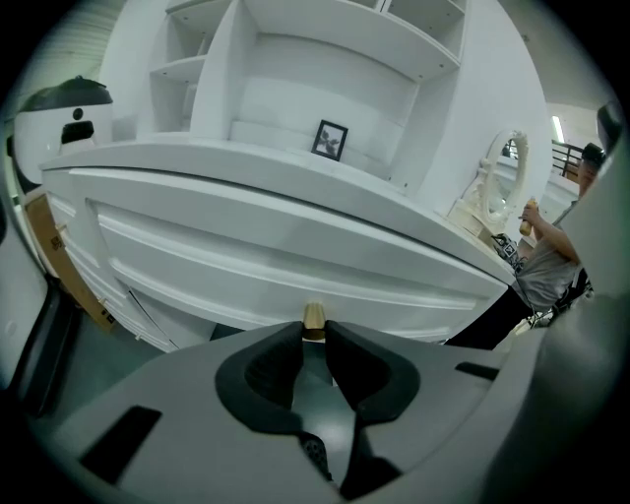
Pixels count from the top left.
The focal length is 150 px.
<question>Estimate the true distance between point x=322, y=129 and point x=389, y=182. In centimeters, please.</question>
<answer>35.6</answer>
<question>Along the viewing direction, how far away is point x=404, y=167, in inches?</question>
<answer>19.6</answer>
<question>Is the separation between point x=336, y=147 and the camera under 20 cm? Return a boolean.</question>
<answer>False</answer>
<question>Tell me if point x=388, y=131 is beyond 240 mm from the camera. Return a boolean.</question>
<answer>True</answer>
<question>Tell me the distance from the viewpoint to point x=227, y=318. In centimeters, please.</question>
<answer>12.4</answer>
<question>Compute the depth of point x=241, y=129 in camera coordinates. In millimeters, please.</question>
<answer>480</answer>
